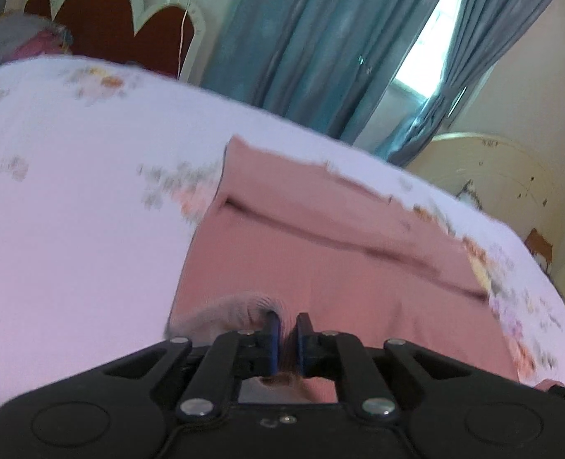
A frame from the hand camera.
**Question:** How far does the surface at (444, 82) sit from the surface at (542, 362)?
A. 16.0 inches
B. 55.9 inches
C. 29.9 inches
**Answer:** B

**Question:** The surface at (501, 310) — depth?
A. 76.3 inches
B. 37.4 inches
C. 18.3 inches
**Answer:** C

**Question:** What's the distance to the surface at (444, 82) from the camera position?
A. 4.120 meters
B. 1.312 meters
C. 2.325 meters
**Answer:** B

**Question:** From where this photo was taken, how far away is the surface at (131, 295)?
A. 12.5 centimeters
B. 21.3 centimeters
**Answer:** B

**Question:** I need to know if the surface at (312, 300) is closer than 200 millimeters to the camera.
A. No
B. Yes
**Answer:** A

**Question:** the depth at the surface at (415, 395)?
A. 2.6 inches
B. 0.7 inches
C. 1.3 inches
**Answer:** A

